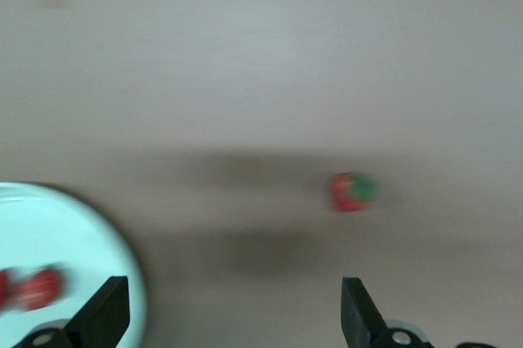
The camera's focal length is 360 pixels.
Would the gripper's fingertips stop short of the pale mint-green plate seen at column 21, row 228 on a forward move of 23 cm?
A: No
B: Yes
A
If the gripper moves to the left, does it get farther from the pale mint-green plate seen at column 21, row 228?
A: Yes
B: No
B
